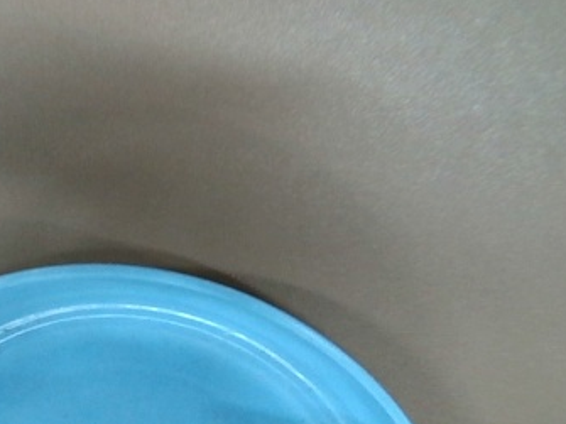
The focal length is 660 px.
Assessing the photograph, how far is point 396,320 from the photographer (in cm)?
19.4

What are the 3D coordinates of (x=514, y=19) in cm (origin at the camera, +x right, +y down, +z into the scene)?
(5.9, -5.0, 18.1)

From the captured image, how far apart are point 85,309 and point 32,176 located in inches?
1.63

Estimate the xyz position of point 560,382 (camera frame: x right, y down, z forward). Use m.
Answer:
(0.079, 0.049, 0.199)

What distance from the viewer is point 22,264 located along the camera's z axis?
186 mm

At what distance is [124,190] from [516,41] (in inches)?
4.41

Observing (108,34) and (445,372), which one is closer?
(108,34)

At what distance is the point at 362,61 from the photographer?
0.181 metres

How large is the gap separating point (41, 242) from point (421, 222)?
10.9 centimetres

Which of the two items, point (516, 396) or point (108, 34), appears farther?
point (516, 396)

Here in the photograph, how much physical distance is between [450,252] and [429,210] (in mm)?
14

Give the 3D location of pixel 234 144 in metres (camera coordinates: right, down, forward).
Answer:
(-0.014, -0.019, 0.183)

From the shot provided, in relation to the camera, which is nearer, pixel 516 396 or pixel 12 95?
pixel 12 95

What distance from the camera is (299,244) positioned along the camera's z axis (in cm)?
18.9

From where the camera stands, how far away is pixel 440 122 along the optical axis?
7.27 inches

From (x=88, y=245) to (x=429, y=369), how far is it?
4.17 inches

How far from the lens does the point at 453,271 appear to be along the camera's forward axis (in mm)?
192

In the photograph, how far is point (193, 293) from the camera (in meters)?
0.171

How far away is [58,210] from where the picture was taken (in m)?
0.183

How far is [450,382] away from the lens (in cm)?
19.8

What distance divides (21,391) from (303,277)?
92 mm
